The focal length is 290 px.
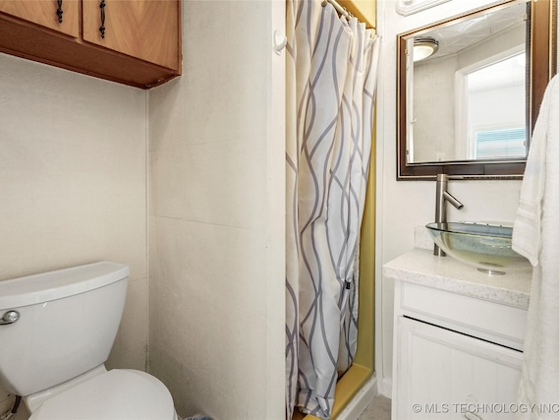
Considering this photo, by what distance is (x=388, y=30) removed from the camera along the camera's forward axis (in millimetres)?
1483

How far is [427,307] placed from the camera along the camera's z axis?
3.28ft

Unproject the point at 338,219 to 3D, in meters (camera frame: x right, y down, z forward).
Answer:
(0.26, 0.04, 1.30)

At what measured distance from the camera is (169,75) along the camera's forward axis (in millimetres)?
1245

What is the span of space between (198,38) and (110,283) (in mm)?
990

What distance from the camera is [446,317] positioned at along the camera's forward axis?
0.96 meters

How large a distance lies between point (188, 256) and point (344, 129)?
870mm

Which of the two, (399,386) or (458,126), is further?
(458,126)

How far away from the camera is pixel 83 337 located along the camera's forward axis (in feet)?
3.38

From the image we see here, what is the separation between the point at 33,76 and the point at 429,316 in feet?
5.53

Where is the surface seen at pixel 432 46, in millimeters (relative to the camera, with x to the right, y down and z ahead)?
(699, -745, 1354)

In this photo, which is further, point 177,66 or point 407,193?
point 407,193

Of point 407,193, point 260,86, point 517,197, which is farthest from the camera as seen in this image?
point 407,193

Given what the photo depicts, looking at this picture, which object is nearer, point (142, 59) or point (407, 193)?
point (142, 59)

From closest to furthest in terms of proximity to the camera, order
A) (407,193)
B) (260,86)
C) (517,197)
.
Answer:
1. (260,86)
2. (517,197)
3. (407,193)

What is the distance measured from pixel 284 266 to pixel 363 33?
44.1 inches

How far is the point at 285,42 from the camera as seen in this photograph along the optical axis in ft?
3.05

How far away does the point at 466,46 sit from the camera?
50.3 inches

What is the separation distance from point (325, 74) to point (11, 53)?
1163mm

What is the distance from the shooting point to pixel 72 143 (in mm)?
1211

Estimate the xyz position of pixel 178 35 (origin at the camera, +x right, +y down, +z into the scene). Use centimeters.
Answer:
(-41, -71, 120)

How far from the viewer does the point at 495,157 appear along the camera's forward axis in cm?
120

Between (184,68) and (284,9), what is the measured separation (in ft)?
1.58
